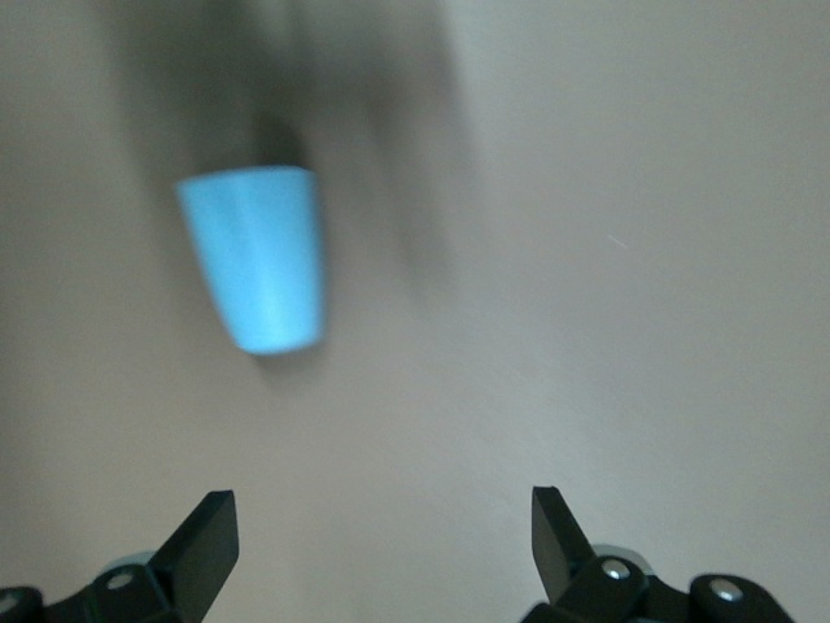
A gripper closing on the light blue cup near (252, 219) needs an opening of about 7.2 centimetres.
Relative to the camera, the light blue cup near (252, 219) sits at a depth of 28.7 centimetres.
